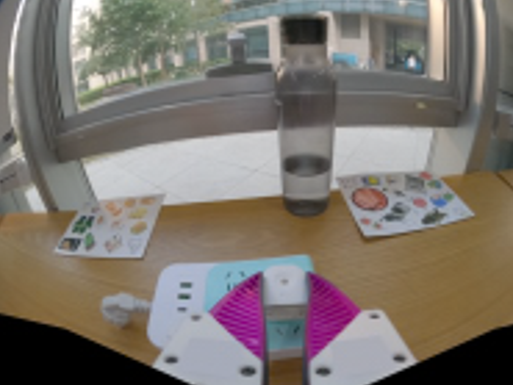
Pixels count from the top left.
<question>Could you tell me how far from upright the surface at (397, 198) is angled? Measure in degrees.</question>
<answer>89 deg</answer>
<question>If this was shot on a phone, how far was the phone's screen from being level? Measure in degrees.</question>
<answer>57 deg</answer>
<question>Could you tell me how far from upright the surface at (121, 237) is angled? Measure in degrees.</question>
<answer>89 deg</answer>
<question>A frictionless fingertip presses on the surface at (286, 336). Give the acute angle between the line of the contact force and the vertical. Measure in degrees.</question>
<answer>2 deg</answer>
